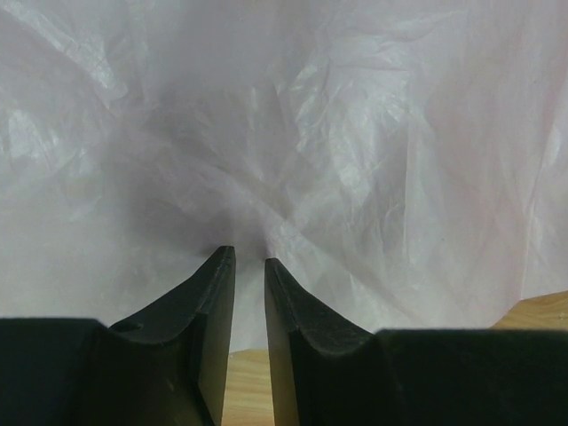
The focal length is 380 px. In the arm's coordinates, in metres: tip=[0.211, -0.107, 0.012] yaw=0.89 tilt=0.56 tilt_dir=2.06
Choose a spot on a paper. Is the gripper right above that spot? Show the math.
Paper: pixel (366, 139)
Where the gripper would land: (239, 258)
Offset right in the picture ≈ 0.048 m
Offset up in the picture ≈ 0.047 m
Picture right, in the arm's axes = (cos(yaw), sin(yaw)) = (cos(0.89), sin(0.89)) = (0.629, 0.777)
Picture up, in the arm's axes = (-sin(yaw), cos(yaw)) = (-0.777, 0.629)
Move = offset right × picture right + offset up × picture up = 0.048 × (0.629, 0.777) + 0.047 × (-0.777, 0.629) = (-0.006, 0.067) m
Goal = tip + move = (0.211, -0.107) + (-0.006, 0.067) = (0.205, -0.040) m
Distance to move = √((-0.006)² + 0.067²) = 0.067 m
Lined up (within 0.02 m)? 0.067 ≥ 0.02, so no
